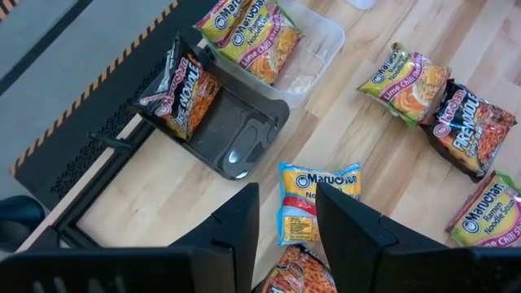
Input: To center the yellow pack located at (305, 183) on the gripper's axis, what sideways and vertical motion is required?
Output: It's 5.2 centimetres to the right and 12.4 centimetres down in the gripper's frame.
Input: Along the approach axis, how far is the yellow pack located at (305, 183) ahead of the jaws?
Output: Still 24.9 centimetres.
